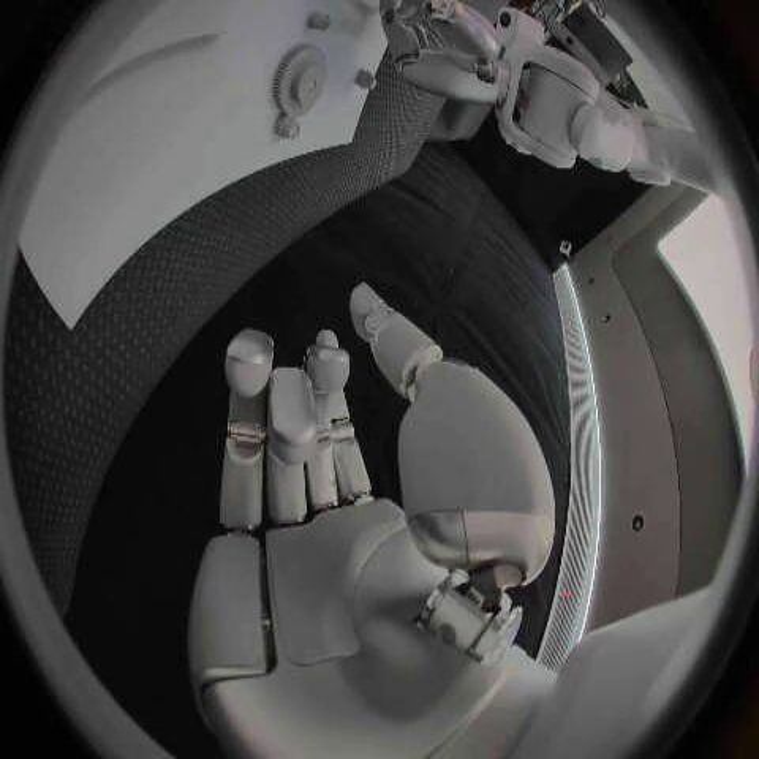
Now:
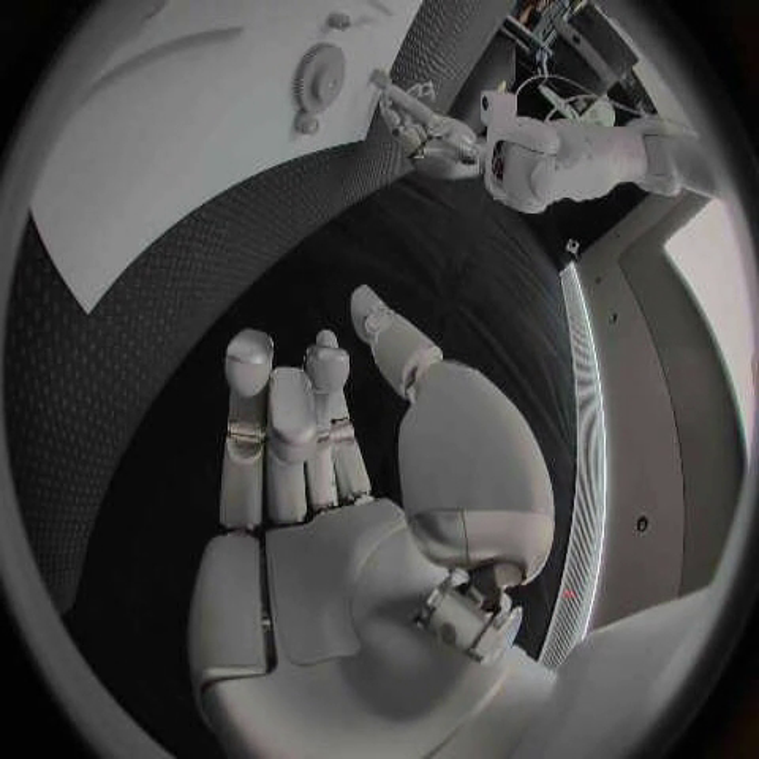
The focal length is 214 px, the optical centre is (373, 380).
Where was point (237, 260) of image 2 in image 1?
[222, 266]
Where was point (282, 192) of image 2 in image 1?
[266, 196]
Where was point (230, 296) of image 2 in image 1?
[215, 302]
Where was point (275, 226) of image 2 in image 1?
[261, 231]
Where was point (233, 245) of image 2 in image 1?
[216, 252]
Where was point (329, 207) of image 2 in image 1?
[317, 211]
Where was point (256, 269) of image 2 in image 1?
[242, 274]
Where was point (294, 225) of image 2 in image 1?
[281, 229]
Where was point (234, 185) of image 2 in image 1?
[216, 191]
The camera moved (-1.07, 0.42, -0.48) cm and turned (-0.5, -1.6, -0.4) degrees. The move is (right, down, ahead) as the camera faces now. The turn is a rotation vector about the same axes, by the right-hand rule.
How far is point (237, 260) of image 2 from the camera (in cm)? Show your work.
In image 1: (222, 266)
Lens distortion: too large to triangulate
Depth ≈ 22.2 cm
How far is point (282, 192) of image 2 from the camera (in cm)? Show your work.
In image 1: (266, 196)
Lens distortion: too large to triangulate
Depth ≈ 21.4 cm
